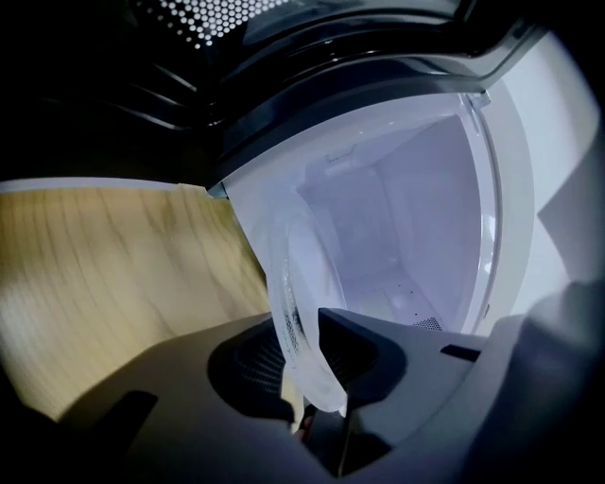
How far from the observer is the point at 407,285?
26.4 centimetres

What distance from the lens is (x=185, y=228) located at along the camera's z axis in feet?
0.27

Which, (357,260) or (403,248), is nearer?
(403,248)

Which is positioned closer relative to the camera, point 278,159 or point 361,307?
point 278,159

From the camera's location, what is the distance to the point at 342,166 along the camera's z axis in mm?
278

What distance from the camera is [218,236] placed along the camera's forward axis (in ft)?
0.34

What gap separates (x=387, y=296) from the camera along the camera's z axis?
0.27m

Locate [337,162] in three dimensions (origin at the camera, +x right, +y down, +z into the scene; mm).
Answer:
(69, -157, 256)

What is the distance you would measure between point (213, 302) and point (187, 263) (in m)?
0.03

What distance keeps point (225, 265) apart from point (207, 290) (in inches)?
0.97

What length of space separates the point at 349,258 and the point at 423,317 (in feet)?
0.72

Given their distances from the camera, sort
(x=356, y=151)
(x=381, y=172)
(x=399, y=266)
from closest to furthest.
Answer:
(x=356, y=151) → (x=381, y=172) → (x=399, y=266)

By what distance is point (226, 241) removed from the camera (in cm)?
11.0

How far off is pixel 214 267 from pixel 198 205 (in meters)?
0.05

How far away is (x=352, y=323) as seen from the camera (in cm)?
6.7

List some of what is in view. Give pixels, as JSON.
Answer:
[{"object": "clear glass turntable plate", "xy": [288, 285]}]

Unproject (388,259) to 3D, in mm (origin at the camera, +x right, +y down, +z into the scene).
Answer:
(228, 47, 339)

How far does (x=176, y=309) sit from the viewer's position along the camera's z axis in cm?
6.3
